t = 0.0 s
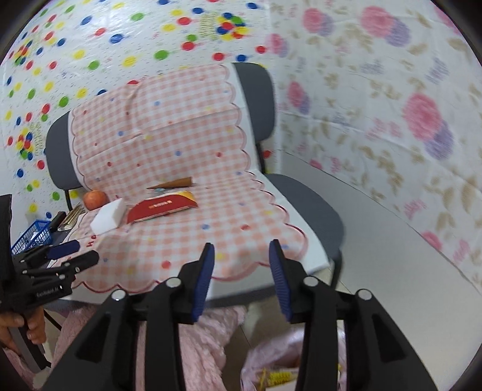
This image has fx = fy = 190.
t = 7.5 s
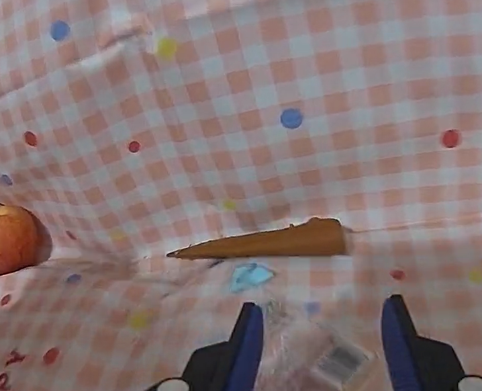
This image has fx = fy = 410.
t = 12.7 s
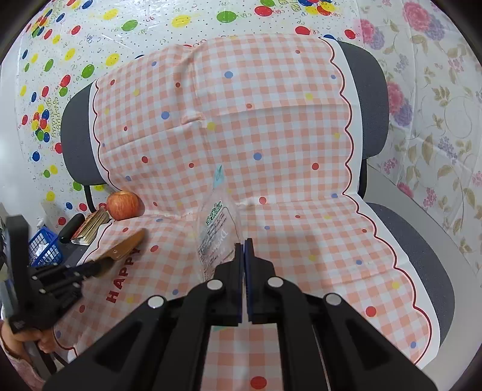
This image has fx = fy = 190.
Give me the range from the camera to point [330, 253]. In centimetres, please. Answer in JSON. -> {"answer_cm": 24.3}
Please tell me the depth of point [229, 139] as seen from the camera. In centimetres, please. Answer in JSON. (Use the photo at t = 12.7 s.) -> {"answer_cm": 31.7}
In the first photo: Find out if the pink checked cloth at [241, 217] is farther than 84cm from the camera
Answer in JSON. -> {"answer": false}
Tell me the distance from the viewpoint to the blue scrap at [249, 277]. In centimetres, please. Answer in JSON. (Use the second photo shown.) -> {"answer_cm": 28.3}
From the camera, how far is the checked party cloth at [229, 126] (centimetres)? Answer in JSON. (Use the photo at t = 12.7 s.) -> {"answer_cm": 30.5}
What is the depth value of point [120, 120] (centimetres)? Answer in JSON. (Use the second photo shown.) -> {"answer_cm": 30.4}
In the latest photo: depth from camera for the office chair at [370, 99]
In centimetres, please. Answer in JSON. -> {"answer_cm": 25.9}
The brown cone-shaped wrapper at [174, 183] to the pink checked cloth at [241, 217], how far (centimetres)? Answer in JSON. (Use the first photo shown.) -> {"answer_cm": 24.2}
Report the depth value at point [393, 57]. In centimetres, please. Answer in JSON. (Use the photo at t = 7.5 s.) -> {"answer_cm": 24.6}
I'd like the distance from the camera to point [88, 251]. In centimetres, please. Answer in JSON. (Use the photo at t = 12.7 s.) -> {"answer_cm": 28.3}
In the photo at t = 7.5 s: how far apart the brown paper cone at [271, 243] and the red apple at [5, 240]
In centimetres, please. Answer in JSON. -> {"answer_cm": 27.3}
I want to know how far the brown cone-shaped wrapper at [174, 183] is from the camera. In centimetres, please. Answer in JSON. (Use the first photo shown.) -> {"answer_cm": 49.0}
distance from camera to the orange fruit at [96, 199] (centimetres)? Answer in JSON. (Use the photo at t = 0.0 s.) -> {"answer_cm": 45.1}
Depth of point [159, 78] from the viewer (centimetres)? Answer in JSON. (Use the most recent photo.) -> {"answer_cm": 26.0}
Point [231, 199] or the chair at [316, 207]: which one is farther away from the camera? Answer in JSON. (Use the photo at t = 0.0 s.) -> {"answer": "point [231, 199]"}
